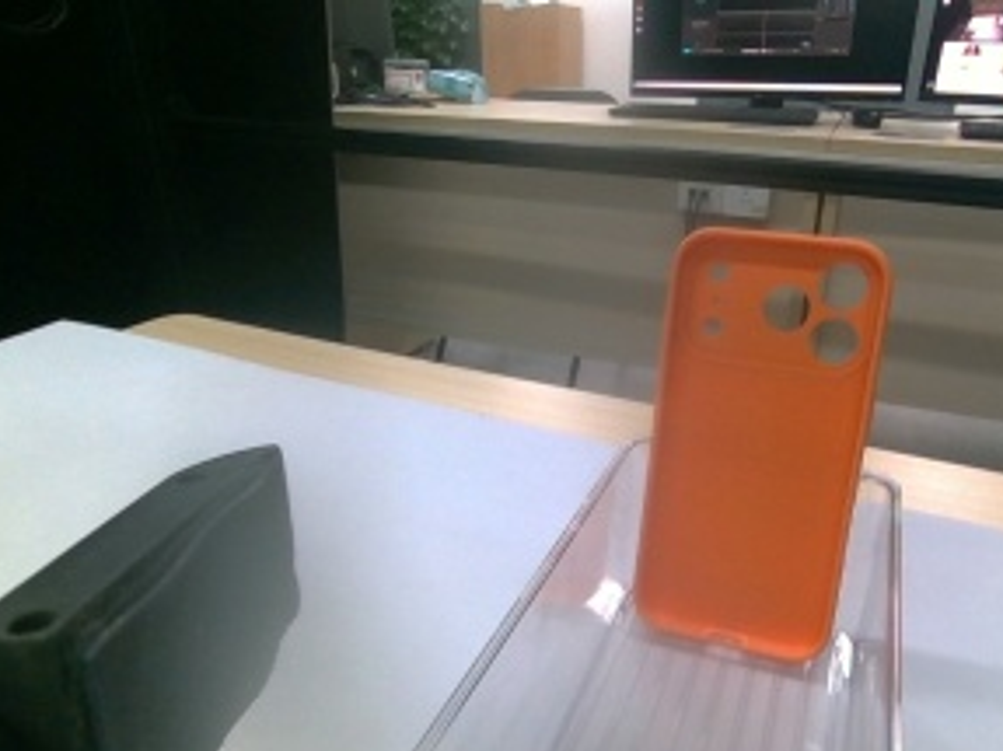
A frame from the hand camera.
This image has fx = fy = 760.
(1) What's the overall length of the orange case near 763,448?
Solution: about 6.1 inches
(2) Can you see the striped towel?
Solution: no
